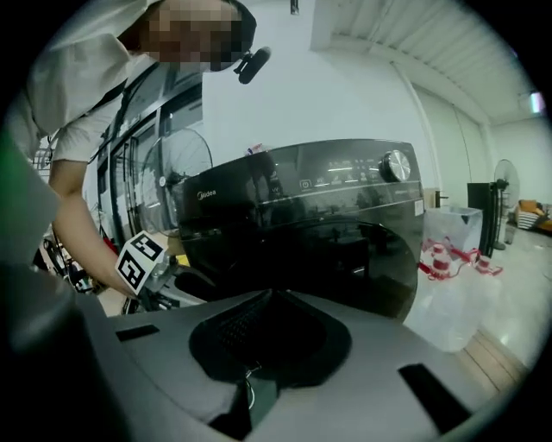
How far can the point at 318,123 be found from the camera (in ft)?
2.956

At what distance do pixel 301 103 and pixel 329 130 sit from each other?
0.335 metres

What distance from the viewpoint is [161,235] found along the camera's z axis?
103.8 centimetres

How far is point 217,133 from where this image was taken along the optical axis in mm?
962

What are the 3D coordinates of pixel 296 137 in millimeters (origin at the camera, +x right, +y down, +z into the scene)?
(147, -684, 946)

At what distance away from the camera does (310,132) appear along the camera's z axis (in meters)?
0.927

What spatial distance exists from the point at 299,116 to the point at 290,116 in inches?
3.06

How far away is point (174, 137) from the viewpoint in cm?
131.3

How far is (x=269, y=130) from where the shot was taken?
942mm

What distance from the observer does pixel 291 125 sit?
92.1 cm

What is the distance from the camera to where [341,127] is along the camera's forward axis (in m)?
0.892

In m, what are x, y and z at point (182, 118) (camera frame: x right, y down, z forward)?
(-1.287, -1.403, 1.263)

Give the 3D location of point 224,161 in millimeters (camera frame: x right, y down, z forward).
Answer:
(-456, -529, 1022)

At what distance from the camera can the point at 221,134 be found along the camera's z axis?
96.5cm

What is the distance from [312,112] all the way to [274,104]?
321mm

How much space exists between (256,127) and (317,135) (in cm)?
50.4
